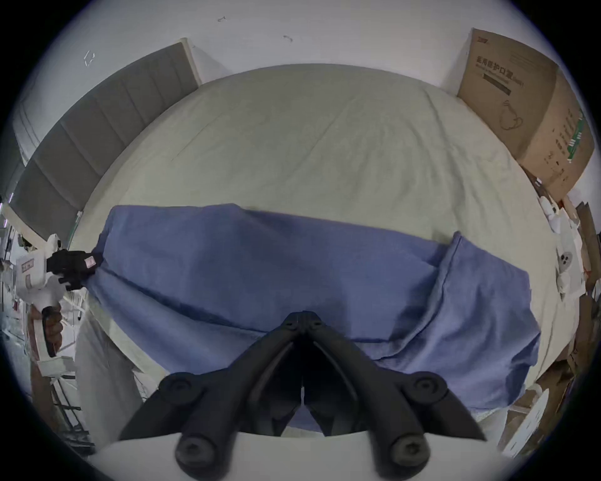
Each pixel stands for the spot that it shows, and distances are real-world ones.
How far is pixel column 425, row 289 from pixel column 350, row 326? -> 3.0 inches
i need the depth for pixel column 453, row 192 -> 6.7 inches
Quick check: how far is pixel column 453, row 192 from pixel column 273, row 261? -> 9.4 inches
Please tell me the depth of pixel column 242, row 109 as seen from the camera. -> 12.4 inches
